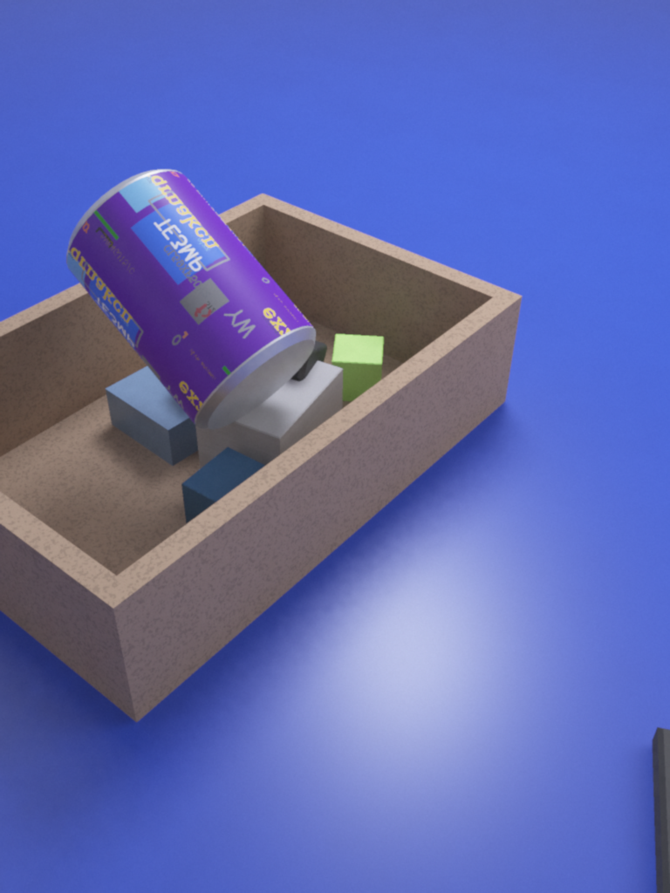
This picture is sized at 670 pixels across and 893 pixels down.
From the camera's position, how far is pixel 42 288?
2.265ft

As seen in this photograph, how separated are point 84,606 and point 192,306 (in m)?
0.141

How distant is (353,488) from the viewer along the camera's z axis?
484mm

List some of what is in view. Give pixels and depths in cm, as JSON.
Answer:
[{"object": "block", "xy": [358, 363], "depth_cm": 56.9}]

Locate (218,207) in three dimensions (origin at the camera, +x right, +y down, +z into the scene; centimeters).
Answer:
(-9.5, -19.5, 79.0)

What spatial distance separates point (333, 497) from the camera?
0.471 m

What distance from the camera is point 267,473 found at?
1.407ft

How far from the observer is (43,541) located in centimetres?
39.5

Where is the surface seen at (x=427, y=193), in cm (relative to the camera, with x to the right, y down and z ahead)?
(7.9, -21.4, 81.7)

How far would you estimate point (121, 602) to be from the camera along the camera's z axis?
1.217 feet

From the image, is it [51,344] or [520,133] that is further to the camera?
[520,133]

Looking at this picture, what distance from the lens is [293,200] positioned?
803 millimetres

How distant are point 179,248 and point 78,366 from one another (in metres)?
0.151

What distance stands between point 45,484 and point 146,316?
5.36 inches

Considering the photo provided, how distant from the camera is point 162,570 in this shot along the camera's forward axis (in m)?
0.384

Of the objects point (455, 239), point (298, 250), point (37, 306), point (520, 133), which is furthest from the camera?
point (520, 133)

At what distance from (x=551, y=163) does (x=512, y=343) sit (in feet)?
1.210

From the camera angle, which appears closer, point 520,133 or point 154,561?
point 154,561
